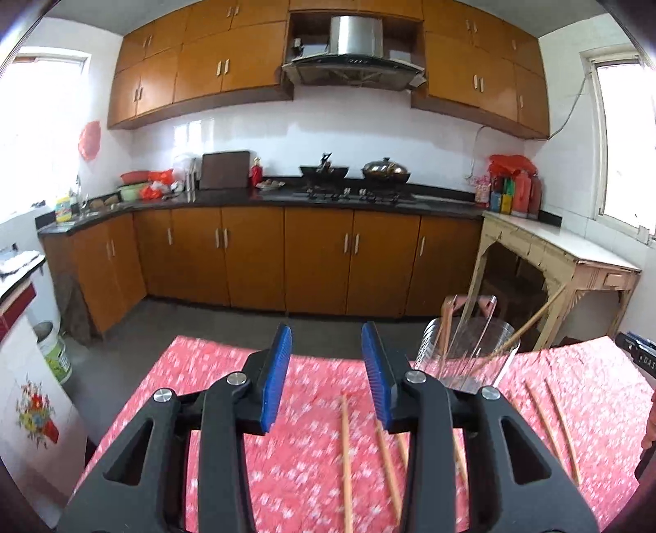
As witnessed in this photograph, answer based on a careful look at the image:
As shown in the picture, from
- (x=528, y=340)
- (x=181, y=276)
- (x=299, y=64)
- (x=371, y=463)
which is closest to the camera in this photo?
(x=371, y=463)

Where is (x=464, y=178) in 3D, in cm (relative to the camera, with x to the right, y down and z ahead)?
(106.1, -68.3, 166.5)

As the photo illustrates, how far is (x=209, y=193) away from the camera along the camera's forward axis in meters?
1.530

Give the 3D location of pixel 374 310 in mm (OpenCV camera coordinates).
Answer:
(285, 270, 1510)

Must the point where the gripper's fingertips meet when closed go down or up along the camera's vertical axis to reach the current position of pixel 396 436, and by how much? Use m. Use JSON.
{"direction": "down", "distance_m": 0.188}

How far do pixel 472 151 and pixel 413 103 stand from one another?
601 mm

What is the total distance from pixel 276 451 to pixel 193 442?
0.360ft

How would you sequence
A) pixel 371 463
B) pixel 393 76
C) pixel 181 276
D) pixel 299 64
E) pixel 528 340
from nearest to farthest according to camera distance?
1. pixel 371 463
2. pixel 528 340
3. pixel 299 64
4. pixel 393 76
5. pixel 181 276

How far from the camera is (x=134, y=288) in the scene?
4.566 ft

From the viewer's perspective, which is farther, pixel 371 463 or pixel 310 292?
pixel 310 292

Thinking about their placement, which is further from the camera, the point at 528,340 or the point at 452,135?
the point at 452,135

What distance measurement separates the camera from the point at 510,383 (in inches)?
13.02

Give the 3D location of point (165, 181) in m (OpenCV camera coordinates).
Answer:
(-1.287, -0.680, 1.632)

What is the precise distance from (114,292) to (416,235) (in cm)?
187.3

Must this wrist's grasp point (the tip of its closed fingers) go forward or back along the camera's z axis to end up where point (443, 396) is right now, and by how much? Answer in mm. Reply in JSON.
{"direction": "back", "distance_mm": 66}

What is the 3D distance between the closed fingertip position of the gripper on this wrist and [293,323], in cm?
143.8

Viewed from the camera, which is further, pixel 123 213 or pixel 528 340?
pixel 123 213

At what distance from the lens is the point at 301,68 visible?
114.9 centimetres

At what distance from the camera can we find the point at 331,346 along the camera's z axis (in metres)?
1.332

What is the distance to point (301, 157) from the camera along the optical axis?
168.4cm

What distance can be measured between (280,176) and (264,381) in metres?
1.831

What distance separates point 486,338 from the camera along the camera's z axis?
307 millimetres

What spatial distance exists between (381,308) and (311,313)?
17.35 inches

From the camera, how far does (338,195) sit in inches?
54.73

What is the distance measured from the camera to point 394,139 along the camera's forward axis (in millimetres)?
1607

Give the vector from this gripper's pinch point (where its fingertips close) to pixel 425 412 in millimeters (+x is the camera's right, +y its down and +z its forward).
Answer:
(28, 6, -72)

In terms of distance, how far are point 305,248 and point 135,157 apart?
1934 millimetres
